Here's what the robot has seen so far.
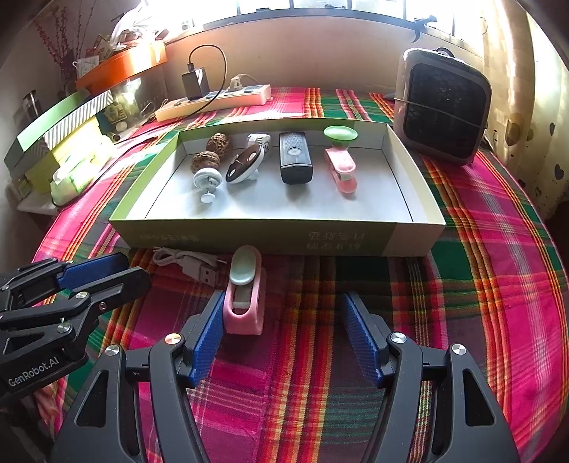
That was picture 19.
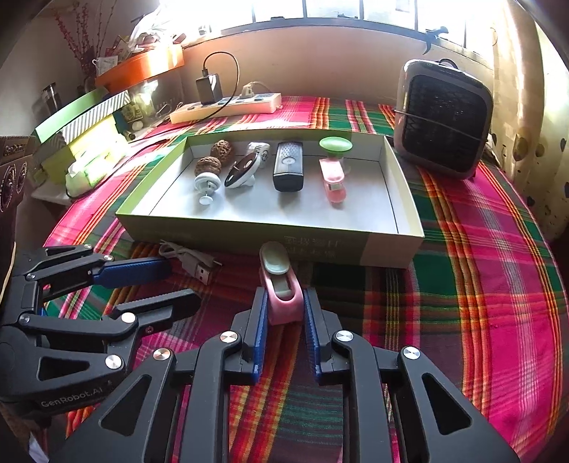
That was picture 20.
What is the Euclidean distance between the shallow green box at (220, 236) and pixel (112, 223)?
17.1 cm
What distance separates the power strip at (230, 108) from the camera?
38.3 cm
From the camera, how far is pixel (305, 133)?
22.3 cm
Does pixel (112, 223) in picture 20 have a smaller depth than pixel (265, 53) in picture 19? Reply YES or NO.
YES
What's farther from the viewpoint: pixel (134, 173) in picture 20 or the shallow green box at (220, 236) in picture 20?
pixel (134, 173) in picture 20
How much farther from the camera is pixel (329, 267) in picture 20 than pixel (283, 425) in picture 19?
6.8 cm
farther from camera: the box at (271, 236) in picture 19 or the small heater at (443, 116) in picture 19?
the small heater
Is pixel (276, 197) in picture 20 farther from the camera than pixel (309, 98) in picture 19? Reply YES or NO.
NO
